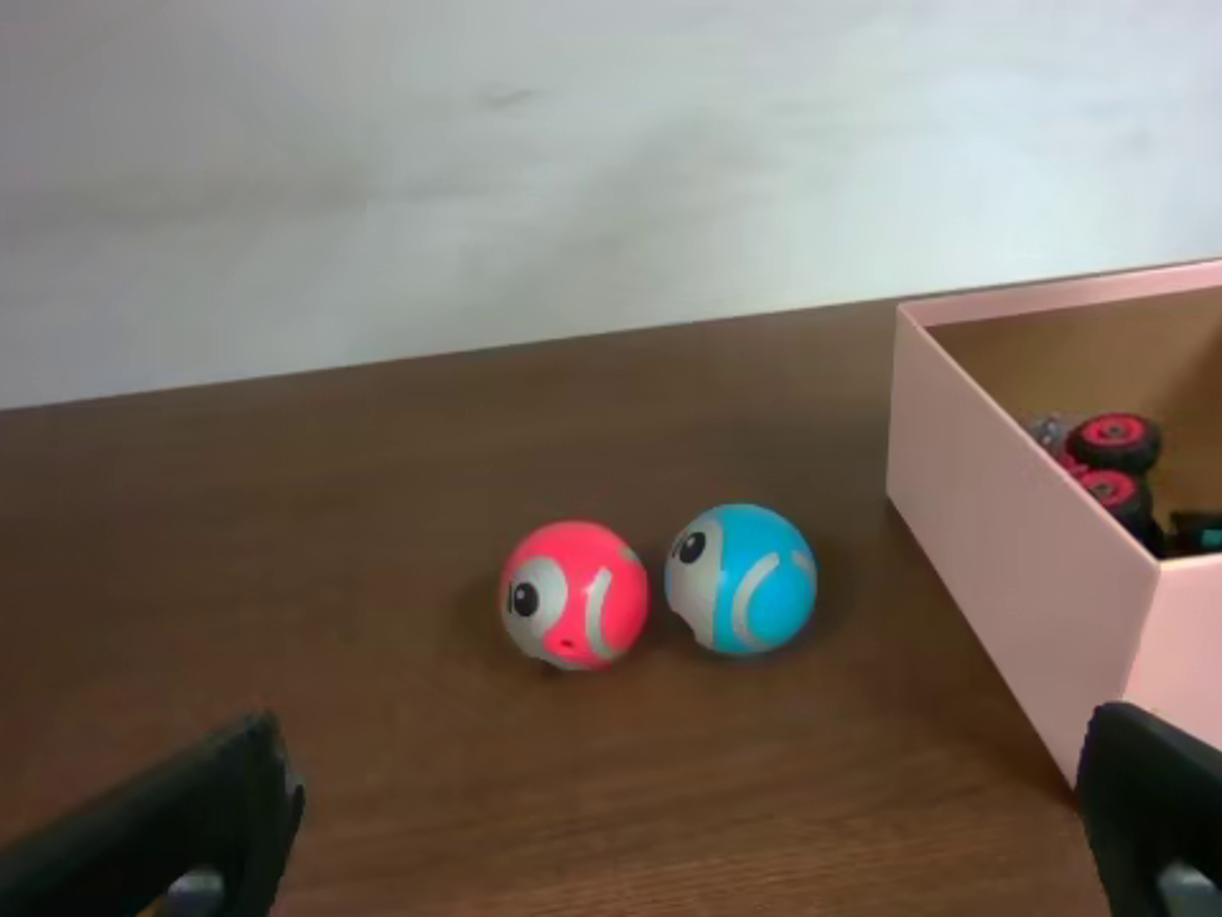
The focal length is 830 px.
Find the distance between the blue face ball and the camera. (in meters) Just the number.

0.301

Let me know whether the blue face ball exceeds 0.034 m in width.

yes

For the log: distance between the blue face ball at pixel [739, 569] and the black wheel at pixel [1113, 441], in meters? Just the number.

0.160

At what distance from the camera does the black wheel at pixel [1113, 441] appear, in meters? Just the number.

0.328

